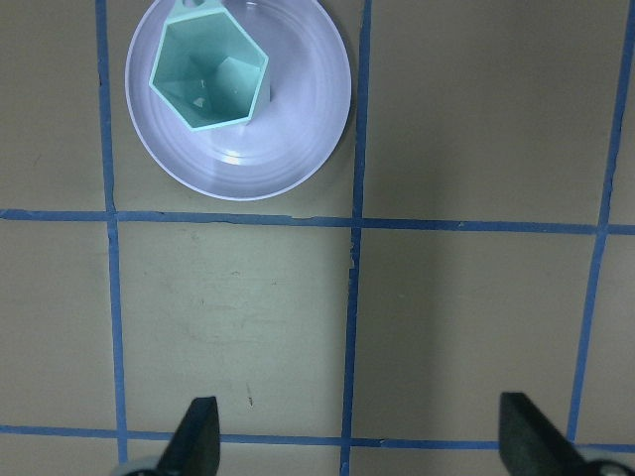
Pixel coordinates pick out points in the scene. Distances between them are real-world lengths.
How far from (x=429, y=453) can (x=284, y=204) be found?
313 millimetres

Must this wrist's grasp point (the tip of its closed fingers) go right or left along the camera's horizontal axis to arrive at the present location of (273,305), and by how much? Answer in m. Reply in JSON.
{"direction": "left", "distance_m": 0.060}

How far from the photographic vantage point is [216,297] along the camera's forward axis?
47.1 centimetres

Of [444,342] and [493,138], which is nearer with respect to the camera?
[493,138]

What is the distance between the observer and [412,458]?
50.2 centimetres

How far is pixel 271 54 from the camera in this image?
0.42 m

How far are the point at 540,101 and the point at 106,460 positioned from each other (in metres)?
0.58

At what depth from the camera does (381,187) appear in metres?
0.45

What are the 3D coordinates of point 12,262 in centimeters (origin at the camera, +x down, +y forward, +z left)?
(2.3, 46.6, 31.2)

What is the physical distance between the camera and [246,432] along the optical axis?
0.50m

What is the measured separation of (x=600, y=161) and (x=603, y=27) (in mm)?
122

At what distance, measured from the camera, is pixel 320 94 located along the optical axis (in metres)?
0.42

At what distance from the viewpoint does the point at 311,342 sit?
479mm

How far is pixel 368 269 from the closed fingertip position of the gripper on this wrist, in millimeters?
307

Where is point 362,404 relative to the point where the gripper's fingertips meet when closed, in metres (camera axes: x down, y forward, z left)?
(0.118, 0.331, -0.033)

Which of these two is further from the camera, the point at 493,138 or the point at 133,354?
the point at 133,354

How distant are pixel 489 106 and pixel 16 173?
1.515 feet

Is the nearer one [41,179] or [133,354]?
[41,179]

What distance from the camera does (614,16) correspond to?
41.8cm

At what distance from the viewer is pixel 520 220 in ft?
1.49

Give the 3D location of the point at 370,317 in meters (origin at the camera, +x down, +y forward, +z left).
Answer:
(0.080, 0.474, -0.052)

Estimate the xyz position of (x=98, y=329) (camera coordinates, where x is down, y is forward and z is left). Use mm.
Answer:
(94, 478, 230)

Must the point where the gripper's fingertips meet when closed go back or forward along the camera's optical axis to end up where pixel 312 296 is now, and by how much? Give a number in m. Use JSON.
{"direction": "forward", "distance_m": 0.310}

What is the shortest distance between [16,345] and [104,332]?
0.10 m

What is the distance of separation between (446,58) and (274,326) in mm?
311
